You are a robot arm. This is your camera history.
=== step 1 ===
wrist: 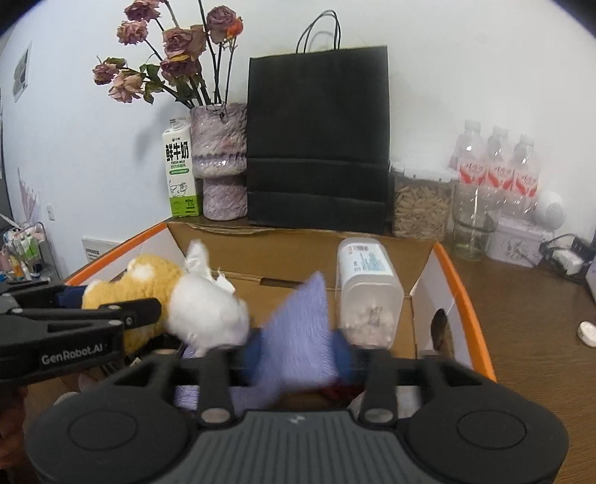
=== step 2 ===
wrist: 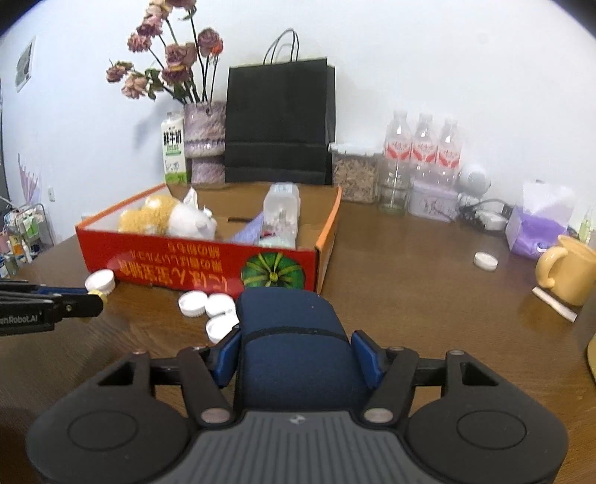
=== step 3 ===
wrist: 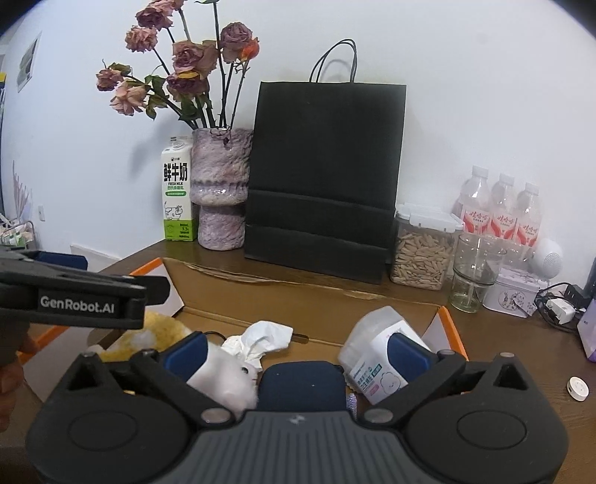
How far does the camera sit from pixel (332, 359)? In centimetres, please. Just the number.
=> 27.9
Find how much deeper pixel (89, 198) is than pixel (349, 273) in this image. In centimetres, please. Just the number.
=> 33.0
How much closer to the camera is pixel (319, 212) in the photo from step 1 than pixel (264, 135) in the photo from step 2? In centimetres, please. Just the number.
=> 11.1
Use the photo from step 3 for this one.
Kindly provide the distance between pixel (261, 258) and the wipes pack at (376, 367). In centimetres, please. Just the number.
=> 35.5
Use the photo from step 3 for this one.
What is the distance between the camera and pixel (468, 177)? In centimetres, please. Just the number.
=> 44.0
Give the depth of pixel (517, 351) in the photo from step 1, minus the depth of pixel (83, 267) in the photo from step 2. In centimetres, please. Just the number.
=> -13.2
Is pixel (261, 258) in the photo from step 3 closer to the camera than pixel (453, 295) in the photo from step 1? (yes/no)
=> no
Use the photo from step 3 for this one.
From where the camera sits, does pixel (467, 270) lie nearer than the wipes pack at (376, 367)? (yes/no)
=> no
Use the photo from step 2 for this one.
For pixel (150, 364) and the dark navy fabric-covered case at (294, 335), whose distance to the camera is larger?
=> dark navy fabric-covered case at (294, 335)
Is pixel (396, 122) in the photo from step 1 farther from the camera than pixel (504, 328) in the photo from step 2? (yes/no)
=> yes
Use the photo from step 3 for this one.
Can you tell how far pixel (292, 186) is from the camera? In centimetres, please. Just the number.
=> 45.0
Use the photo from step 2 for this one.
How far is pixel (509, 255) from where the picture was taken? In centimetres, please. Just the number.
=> 39.3
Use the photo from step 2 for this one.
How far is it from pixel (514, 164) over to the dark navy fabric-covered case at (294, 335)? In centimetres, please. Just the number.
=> 74.9
